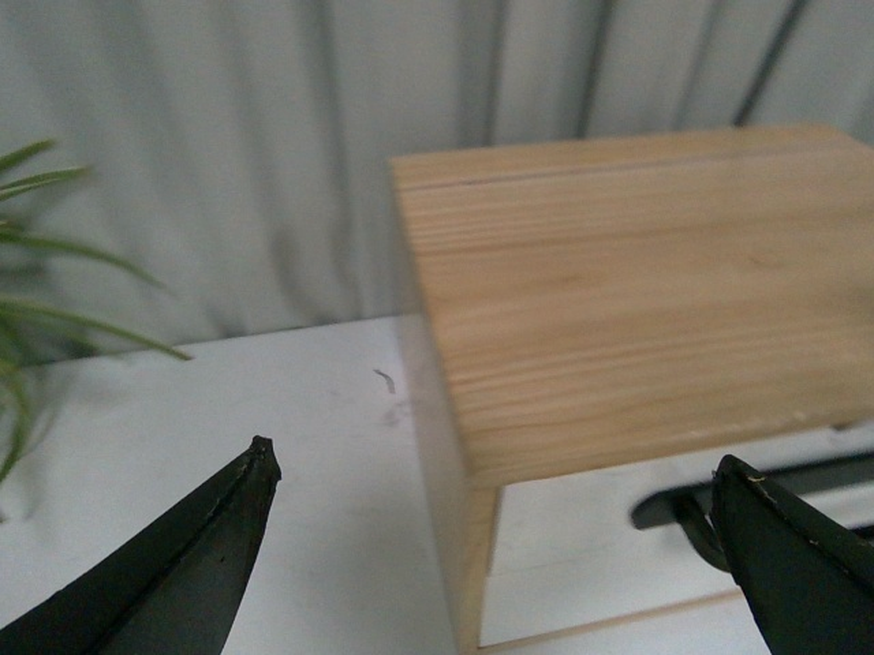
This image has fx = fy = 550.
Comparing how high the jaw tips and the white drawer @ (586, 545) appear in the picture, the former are higher.
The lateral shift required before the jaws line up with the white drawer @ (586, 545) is 6.0 centimetres to the right.
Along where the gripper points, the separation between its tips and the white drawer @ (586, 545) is 9.0 centimetres.
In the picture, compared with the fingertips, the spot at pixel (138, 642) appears lower.
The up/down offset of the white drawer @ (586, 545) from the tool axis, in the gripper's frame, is 13.8 centimetres down.
